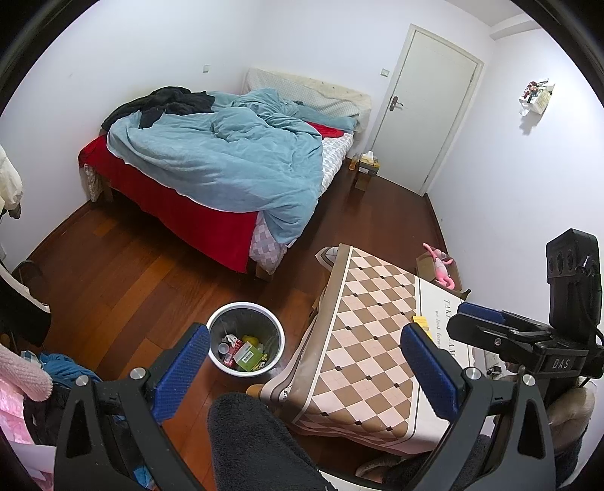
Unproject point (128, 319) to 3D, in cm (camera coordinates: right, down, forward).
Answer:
(-77.7, 27.9, 77.9)

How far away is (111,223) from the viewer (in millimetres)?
1093

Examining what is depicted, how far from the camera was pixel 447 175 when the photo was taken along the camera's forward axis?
2060 millimetres

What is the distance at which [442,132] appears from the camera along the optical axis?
2004 mm

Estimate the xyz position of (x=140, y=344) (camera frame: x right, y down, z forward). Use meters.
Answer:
(-0.680, 0.365, 0.733)

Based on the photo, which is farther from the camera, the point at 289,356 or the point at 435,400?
the point at 289,356

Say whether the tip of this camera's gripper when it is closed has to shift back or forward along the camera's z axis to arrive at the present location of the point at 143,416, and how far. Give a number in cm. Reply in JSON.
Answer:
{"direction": "back", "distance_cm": 8.5}

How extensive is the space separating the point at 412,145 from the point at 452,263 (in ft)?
5.212

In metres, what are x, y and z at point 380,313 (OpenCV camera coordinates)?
(0.218, 0.163, 0.628)

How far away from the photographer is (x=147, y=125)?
1.019m

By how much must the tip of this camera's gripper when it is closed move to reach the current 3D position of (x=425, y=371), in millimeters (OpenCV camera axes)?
(52, 14, -50)

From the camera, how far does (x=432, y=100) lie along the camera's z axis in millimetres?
1812

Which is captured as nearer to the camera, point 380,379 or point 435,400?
point 435,400

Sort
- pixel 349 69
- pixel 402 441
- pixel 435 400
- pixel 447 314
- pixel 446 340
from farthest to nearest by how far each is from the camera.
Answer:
1. pixel 349 69
2. pixel 447 314
3. pixel 446 340
4. pixel 402 441
5. pixel 435 400

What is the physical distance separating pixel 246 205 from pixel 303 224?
0.211m

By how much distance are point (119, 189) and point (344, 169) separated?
220.0 cm

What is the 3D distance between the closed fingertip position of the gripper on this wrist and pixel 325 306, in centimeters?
48.3

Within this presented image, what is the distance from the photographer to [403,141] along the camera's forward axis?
2.246 meters

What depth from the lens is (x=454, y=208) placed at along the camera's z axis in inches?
69.27

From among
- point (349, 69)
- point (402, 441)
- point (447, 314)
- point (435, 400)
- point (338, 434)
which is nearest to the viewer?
point (435, 400)

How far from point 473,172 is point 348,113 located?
1397 millimetres

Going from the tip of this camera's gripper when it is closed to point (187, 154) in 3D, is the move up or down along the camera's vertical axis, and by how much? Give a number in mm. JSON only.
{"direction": "up", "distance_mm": 437}

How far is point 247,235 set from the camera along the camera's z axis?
35.12 inches

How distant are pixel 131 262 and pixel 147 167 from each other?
0.499m

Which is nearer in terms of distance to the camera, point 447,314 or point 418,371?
point 418,371

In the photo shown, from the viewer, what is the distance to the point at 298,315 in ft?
3.447

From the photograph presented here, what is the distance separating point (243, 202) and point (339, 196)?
52.02 inches
